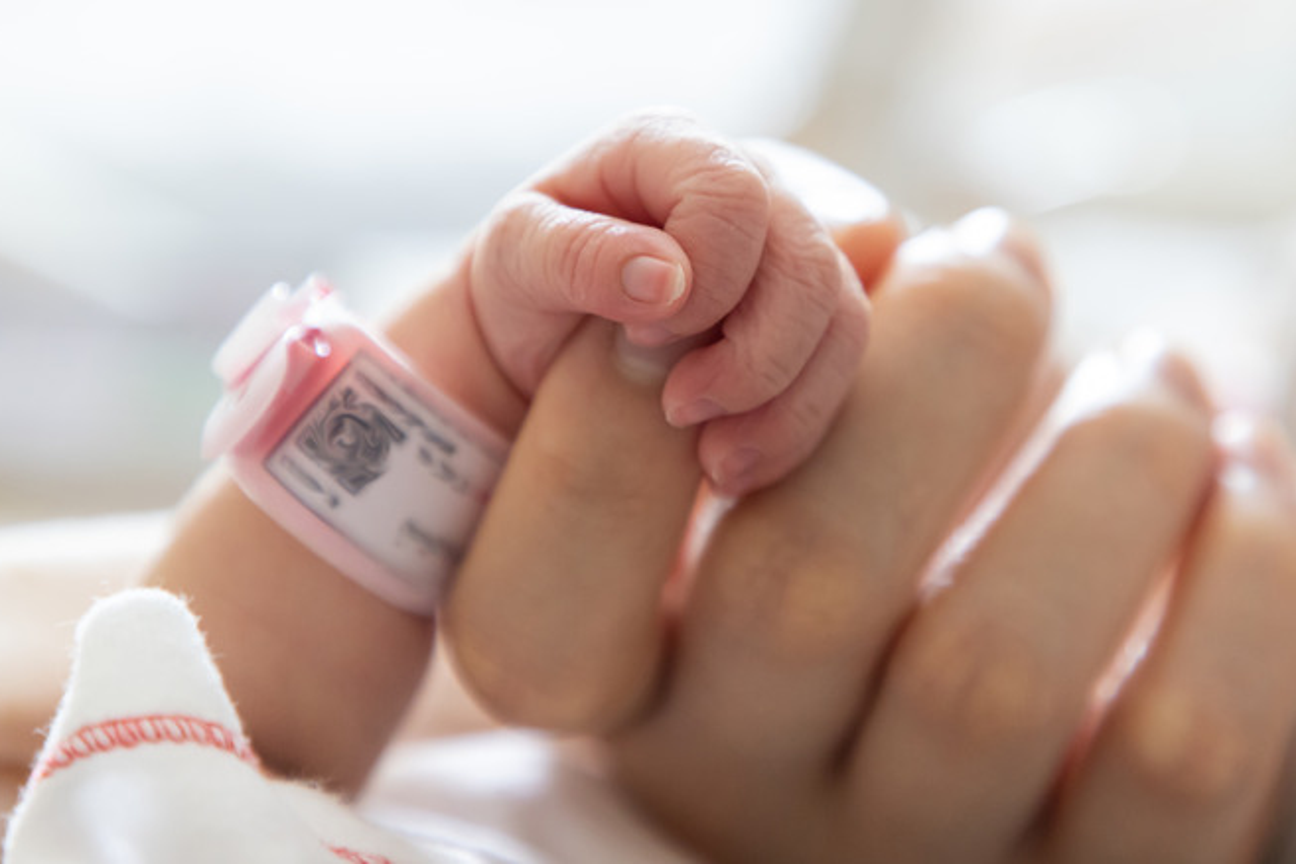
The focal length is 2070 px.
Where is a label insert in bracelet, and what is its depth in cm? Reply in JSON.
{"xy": [385, 472], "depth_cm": 25.5}
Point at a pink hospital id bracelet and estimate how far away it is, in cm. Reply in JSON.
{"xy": [352, 444], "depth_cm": 25.3}
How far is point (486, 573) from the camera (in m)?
0.254
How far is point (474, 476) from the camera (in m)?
0.259
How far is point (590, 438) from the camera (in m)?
0.246
